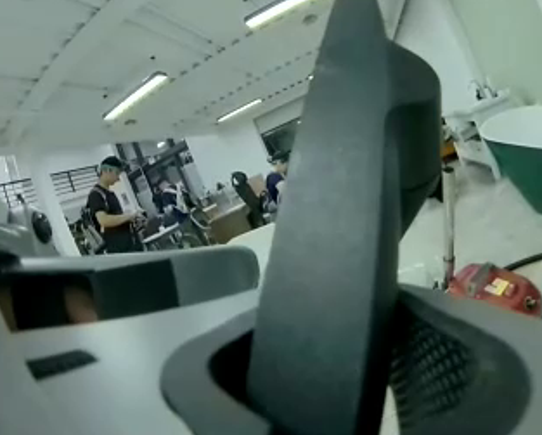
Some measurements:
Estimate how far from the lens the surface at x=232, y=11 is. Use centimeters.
248.0 centimeters

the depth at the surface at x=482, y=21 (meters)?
1.569 meters

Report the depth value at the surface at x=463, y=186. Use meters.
2.253 meters

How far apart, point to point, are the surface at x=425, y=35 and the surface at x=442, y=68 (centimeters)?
63.6 centimeters

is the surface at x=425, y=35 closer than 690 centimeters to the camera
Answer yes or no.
yes

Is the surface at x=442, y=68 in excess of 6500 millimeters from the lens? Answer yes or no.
no

